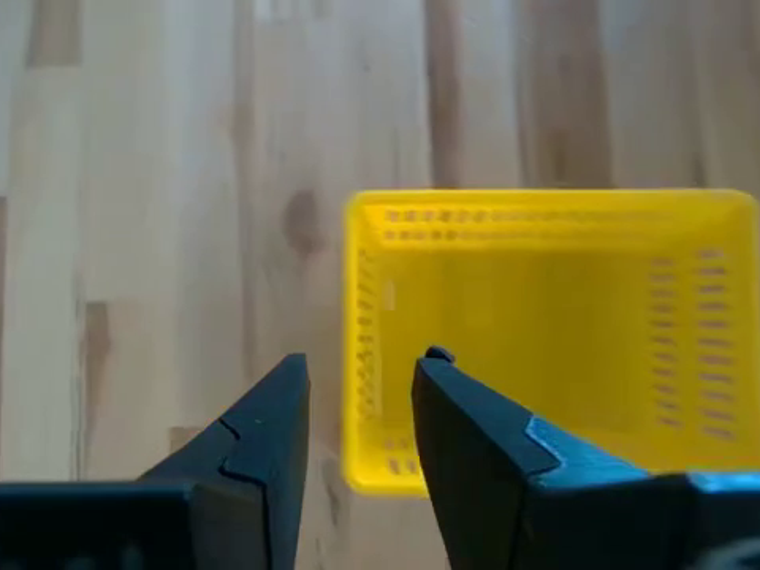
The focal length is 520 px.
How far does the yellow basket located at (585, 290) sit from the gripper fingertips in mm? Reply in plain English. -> Distance from the claw tips to the yellow basket is estimated at 180 mm.
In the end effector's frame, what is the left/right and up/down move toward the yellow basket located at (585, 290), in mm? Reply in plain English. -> The alignment correction needed for the yellow basket located at (585, 290) in the tool frame is 118 mm right and 31 mm down.
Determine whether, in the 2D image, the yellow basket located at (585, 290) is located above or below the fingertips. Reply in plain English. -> In the 2D image, the yellow basket located at (585, 290) is above the fingertips.
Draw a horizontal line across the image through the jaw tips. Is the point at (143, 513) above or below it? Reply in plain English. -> In the image, the point at (143, 513) is below the jaw tips.
